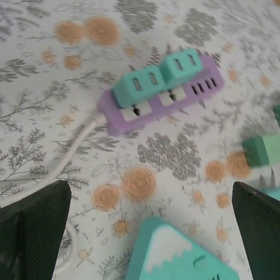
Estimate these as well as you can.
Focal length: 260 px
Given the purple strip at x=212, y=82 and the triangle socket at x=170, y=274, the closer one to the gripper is the triangle socket.
